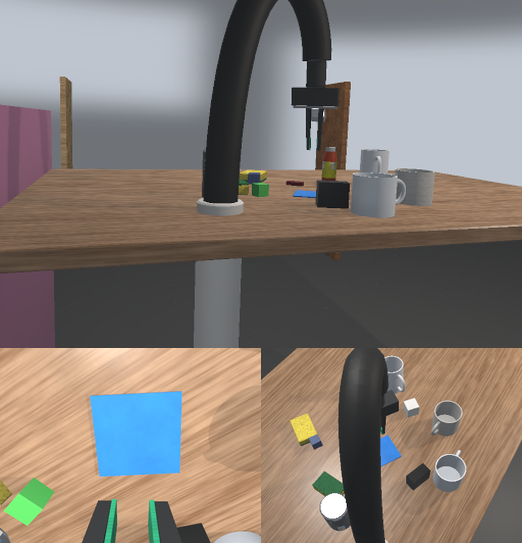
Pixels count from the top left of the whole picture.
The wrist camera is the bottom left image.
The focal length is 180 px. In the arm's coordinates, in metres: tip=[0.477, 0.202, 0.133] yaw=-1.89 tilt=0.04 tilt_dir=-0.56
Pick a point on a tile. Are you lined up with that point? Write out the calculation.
Tile: at (137, 433)
Where the gripper would land: (133, 437)
Gap right in the image ≈ 0.005 m
Gap up in the image ≈ 0.005 m
Image right, in the arm's axes = (cos(yaw), sin(yaw)) = (cos(-1.89), sin(-1.89)) = (-0.314, -0.949)
Image up, in the arm's axes = (-sin(yaw), cos(yaw)) = (0.949, -0.314)
Move = gap right × image right + gap up × image up = 0.005 × (-0.314, -0.949) + 0.005 × (0.949, -0.314) = (0.003, -0.006) m
New position = tip + move = (0.477, 0.202) + (0.003, -0.006) = (0.480, 0.196) m
Distance to move = √(0.003² + (-0.006)²) = 0.007 m
Lined up (within 0.02 m)? 0.007 < 0.02, so yes
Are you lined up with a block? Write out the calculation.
Block: at (29, 502)
Where the gripper would land: (133, 437)
Gap right in the image ≈ -0.105 m
Gap up in the image ≈ -0.062 m
Image right, in the arm's axes = (cos(yaw), sin(yaw)) = (cos(-1.89), sin(-1.89)) = (-0.314, -0.949)
Image up, in the arm's axes = (-sin(yaw), cos(yaw)) = (0.949, -0.314)
Move = gap right × image right + gap up × image up = -0.105 × (-0.314, -0.949) + (-0.062) × (0.949, -0.314) = (-0.026, 0.119) m
New position = tip + move = (0.477, 0.202) + (-0.026, 0.119) = (0.451, 0.321) m
Distance to move = √((-0.026)² + 0.119²) = 0.122 m
Lined up (within 0.02 m)? 0.122 ≥ 0.02, so no
